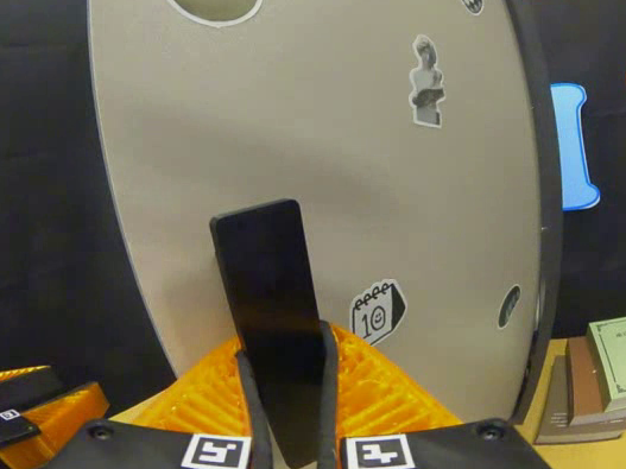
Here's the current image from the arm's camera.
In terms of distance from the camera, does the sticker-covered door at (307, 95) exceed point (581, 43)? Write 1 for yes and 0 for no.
0

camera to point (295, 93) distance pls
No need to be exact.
14 centimeters, roughly.

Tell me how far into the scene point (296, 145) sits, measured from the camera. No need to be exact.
Looks like 14 centimeters.

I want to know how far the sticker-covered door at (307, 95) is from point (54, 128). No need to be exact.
Straight line: 92 centimeters.

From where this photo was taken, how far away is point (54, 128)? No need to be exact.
It's about 76 centimeters away.

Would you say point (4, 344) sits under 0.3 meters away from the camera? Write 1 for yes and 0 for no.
0

